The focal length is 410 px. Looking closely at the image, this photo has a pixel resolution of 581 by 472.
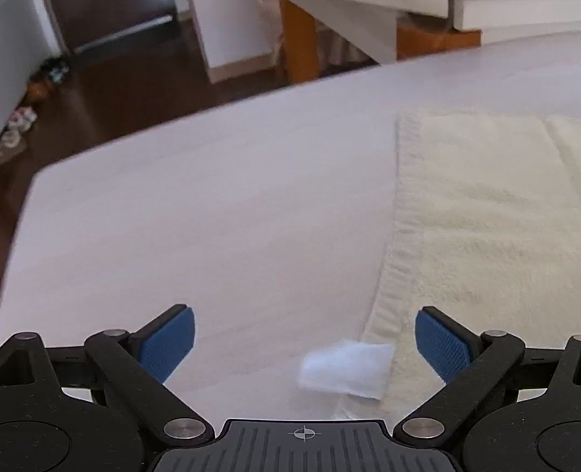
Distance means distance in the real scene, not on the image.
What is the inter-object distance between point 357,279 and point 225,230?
9.5cm

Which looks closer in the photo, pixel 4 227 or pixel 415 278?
pixel 415 278

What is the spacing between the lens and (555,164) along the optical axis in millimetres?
266

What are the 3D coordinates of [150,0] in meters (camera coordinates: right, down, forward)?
(-1.159, -1.898, 2.760)

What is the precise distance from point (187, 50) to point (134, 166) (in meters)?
2.311

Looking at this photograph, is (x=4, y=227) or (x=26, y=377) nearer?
(x=26, y=377)

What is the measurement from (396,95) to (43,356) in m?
0.363

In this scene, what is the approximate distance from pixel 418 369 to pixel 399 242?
0.083 metres

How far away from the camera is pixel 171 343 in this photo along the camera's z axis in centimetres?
12.4

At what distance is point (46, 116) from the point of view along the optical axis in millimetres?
2071

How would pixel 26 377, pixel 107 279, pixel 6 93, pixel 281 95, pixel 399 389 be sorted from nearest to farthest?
pixel 26 377
pixel 399 389
pixel 107 279
pixel 281 95
pixel 6 93

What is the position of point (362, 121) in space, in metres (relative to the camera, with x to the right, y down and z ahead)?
(0.062, -0.098, 0.337)

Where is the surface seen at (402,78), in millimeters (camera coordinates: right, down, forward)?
(116, -163, 387)

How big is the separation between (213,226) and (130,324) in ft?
0.287

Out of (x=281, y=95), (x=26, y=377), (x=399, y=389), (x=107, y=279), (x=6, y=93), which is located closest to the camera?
(x=26, y=377)

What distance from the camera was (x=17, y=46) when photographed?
2.087m

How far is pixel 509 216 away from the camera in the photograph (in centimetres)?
24.0

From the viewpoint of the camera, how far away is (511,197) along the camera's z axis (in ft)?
0.822

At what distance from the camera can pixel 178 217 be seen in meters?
0.284

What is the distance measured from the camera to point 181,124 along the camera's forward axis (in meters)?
0.377

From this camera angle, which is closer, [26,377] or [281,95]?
[26,377]

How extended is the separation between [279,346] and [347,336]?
0.035 metres

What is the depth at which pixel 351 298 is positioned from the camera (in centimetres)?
21.9
